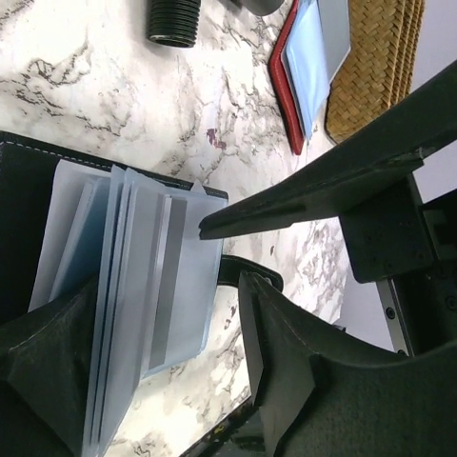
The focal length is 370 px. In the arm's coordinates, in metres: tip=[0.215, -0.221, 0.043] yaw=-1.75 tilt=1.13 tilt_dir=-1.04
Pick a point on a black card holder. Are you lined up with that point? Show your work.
Black card holder: pixel (19, 164)
Going straight down, the gripper lands at: (138, 271)
Gap right in the picture ≈ -0.045 m
Gap up in the picture ≈ 0.048 m
Picture right, in the arm's axes = (cos(yaw), sin(yaw)) = (cos(-1.75), sin(-1.75)) = (-0.178, -0.984)
Picture up, in the arm's axes = (-sin(yaw), cos(yaw)) = (0.984, -0.178)
Move = gap right × picture right + gap up × picture up = -0.045 × (-0.178, -0.984) + 0.048 × (0.984, -0.178) = (0.055, 0.036) m
New position = tip + move = (0.215, -0.221) + (0.055, 0.036) = (0.270, -0.185) m
Length of the move = √(0.055² + 0.036²) = 0.066 m
Lined up (within 0.02 m)? 0.066 ≥ 0.02, so no
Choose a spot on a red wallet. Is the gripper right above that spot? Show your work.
Red wallet: pixel (289, 113)
Going straight down, the gripper lands at: (138, 271)
Gap right in the picture ≈ 0.194 m
Gap up in the picture ≈ 0.076 m
Picture right, in the arm's axes = (cos(yaw), sin(yaw)) = (cos(-1.75), sin(-1.75)) = (-0.178, -0.984)
Picture up, in the arm's axes = (-sin(yaw), cos(yaw)) = (0.984, -0.178)
Move = gap right × picture right + gap up × picture up = 0.194 × (-0.178, -0.984) + 0.076 × (0.984, -0.178) = (0.040, -0.204) m
New position = tip + move = (0.215, -0.221) + (0.040, -0.204) = (0.255, -0.425) m
Length of the move = √(0.040² + (-0.204)²) = 0.208 m
Lined up (within 0.02 m)? 0.208 ≥ 0.02, so no
